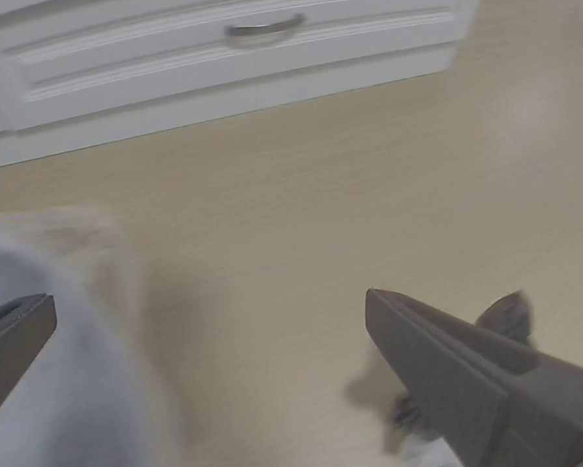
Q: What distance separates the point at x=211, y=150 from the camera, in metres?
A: 0.493
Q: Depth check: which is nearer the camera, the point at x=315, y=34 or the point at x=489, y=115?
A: point at x=315, y=34
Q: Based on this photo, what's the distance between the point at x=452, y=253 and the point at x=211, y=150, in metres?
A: 0.366
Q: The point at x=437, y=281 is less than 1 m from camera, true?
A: yep
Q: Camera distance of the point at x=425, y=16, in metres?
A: 0.470
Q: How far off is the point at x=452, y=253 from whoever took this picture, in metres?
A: 0.448
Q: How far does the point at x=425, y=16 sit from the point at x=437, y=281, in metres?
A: 0.394
